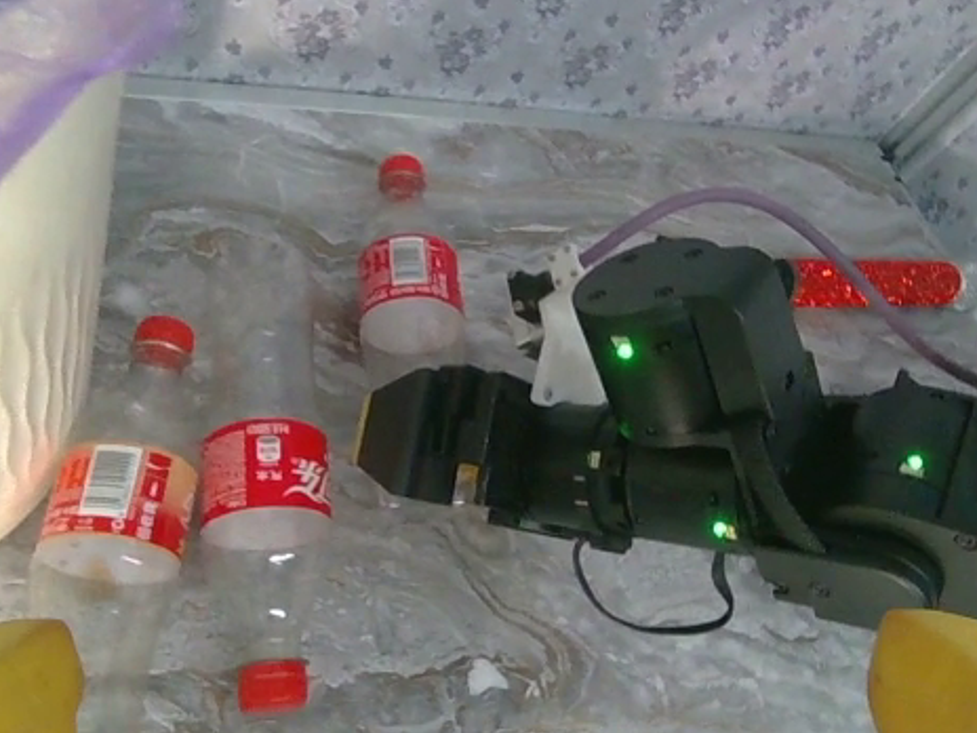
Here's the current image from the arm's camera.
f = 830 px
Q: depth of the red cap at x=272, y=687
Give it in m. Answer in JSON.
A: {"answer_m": 0.354}
